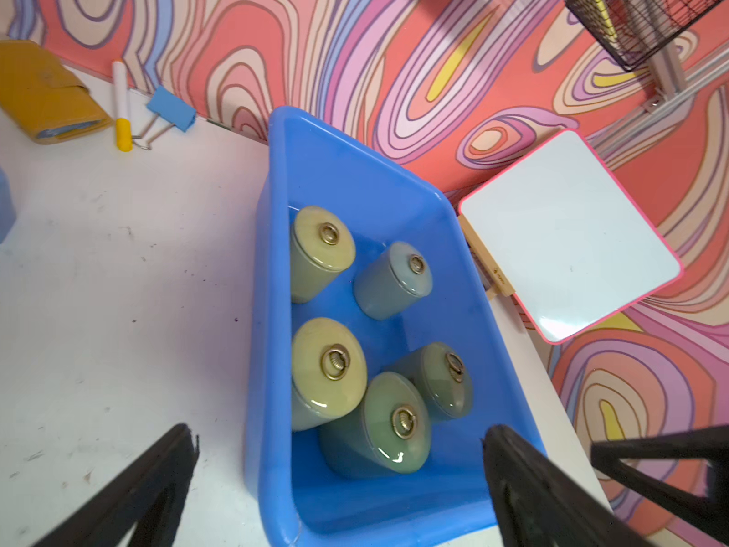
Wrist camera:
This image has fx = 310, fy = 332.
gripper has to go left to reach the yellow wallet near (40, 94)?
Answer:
yes
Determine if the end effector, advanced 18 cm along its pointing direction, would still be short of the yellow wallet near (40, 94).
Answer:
yes
